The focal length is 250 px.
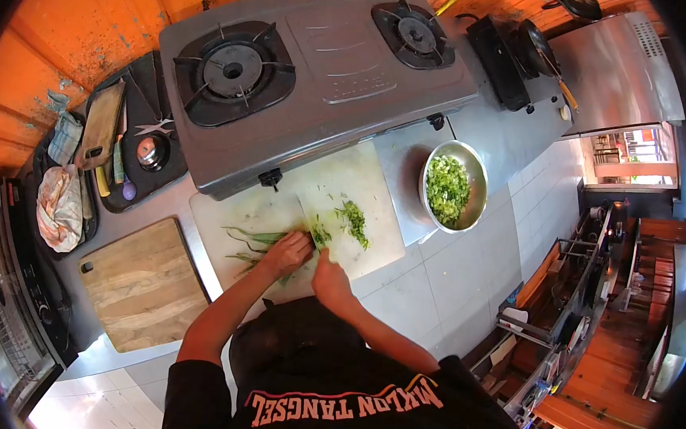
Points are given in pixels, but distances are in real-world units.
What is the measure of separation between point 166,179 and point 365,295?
1340 millimetres

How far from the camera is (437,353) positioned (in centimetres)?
186.0

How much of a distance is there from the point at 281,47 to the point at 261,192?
1.030 feet

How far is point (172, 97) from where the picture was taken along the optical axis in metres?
0.33

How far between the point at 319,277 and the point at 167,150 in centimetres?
45.6

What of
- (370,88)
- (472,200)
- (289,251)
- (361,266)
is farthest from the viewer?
(472,200)

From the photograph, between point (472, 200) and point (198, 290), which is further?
point (472, 200)

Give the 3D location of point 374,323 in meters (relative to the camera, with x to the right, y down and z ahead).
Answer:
(0.057, 0.197, 0.413)

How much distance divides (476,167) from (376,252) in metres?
0.41

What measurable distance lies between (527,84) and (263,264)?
1.15 metres

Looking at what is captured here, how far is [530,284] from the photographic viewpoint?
2.19 m

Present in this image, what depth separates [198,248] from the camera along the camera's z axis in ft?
1.65

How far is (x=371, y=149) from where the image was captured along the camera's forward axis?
2.010 feet

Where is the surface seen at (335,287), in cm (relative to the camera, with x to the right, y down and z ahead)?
(-1.4, 13.8, 45.3)

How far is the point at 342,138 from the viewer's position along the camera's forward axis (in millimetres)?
449

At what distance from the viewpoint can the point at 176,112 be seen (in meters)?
0.33

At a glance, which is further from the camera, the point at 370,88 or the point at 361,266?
the point at 361,266

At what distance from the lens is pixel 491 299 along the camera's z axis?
1.99 metres

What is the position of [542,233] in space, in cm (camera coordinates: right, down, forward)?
(234.6, 22.1, 219.4)

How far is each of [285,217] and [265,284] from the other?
158 millimetres

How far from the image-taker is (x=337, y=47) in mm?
422

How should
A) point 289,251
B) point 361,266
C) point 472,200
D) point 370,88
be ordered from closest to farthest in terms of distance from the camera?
1. point 370,88
2. point 289,251
3. point 361,266
4. point 472,200

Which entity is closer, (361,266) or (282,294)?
(282,294)
